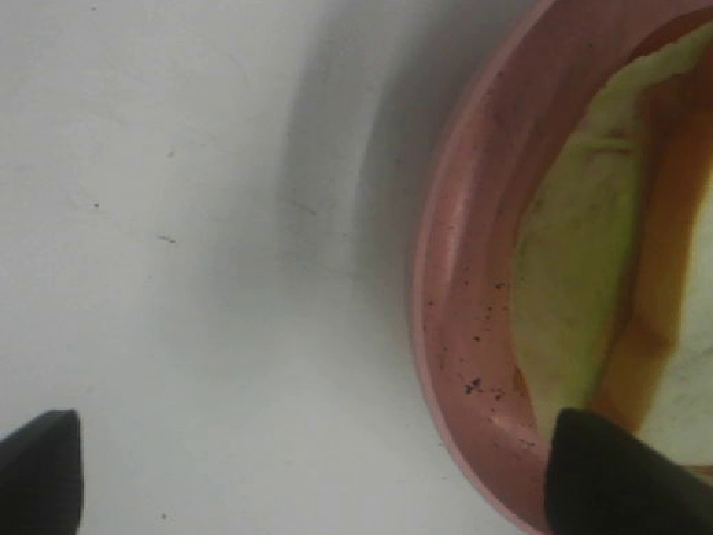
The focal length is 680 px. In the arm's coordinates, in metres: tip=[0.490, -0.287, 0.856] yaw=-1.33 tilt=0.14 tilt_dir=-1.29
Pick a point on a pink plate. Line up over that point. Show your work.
Pink plate: at (508, 129)
Spot straight below the gripper: (263, 264)
Offset right in the picture ~ 0.074 m
Offset up in the picture ~ 0.043 m
Picture right, in the arm's axes = (cos(yaw), sin(yaw)) = (cos(-1.33), sin(-1.33)) = (0.238, -0.971)
Picture up, in the arm's axes = (-sin(yaw), cos(yaw)) = (0.971, 0.238)
Move = offset right * picture right + offset up * picture up = 0.074 * (0.238, -0.971) + 0.043 * (0.971, 0.238) = (0.059, -0.062) m
Target = tip + move = (0.490, -0.287) + (0.059, -0.062) = (0.549, -0.349) m
Distance to move = sqrt(0.059**2 + (-0.062)**2) = 0.086 m
Lined up before moving (within 0.02 m)? 0.086 >= 0.02, so no
